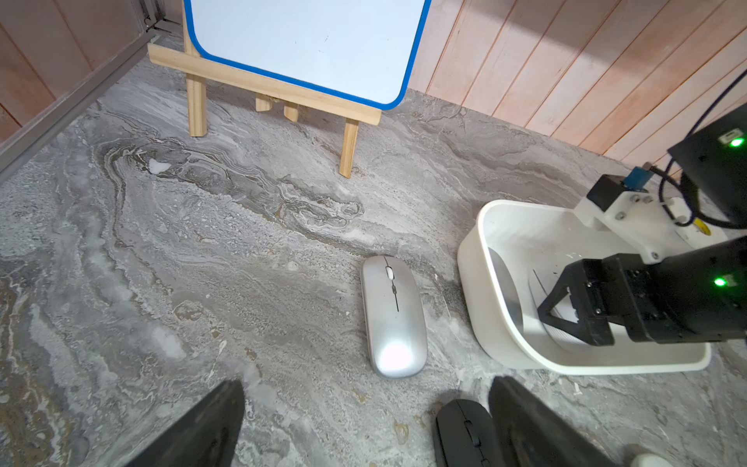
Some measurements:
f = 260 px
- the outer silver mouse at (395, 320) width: 0.05 m
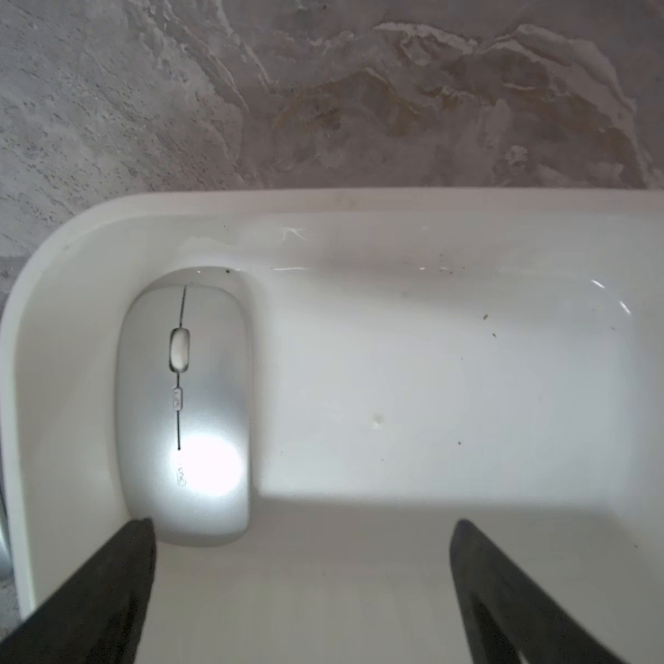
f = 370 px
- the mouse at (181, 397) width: 0.05 m
